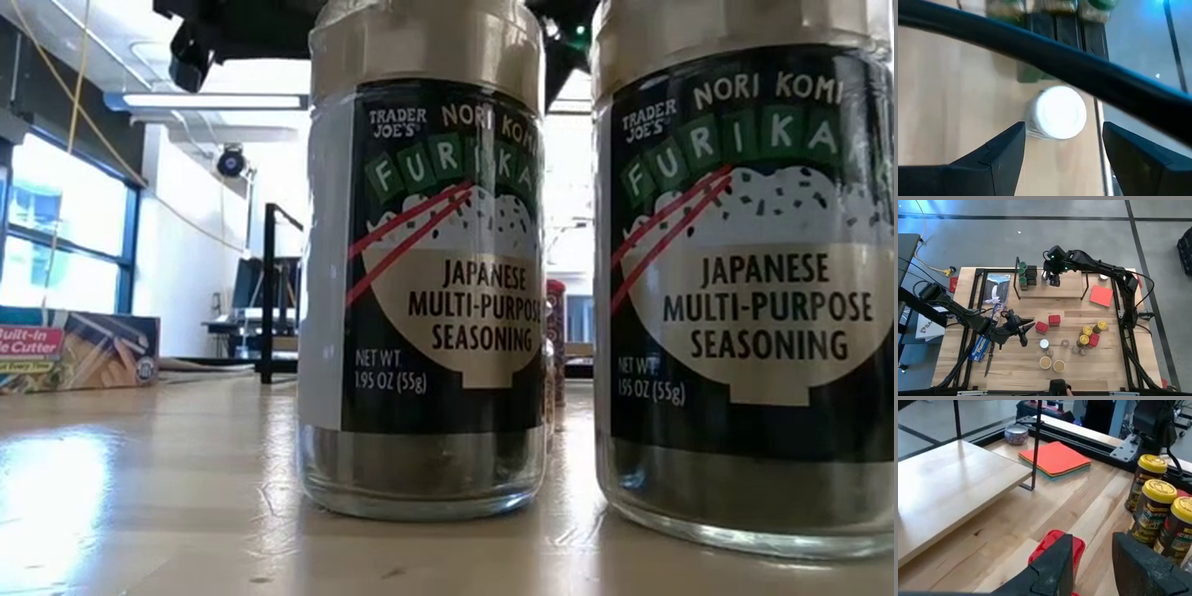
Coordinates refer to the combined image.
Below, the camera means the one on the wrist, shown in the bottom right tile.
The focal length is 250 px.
The lateral shift required before the jaws line up with the board near x=948, y=492 is 19.9 centimetres left.
In the gripper's forward direction, the gap from the tips to the board near x=948, y=492 measures 28.5 centimetres.
